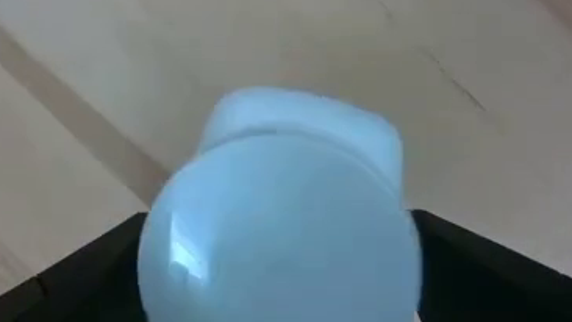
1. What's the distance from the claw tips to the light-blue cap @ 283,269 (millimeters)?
37
